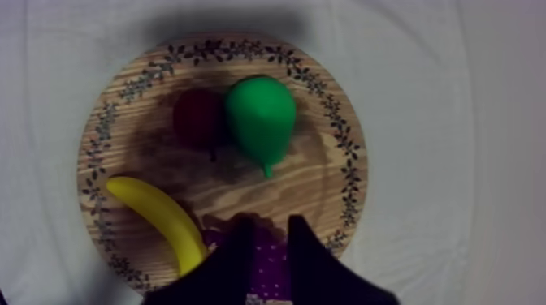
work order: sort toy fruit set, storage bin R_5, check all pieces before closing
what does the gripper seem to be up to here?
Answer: picking up purple grapes
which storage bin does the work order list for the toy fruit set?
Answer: the work order lists storage bin R_5.
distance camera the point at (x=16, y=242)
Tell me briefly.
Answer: The depth is 247 mm.
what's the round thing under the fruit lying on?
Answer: a white cloth
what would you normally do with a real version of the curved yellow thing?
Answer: you'd normally peel it and eat it as a snack.
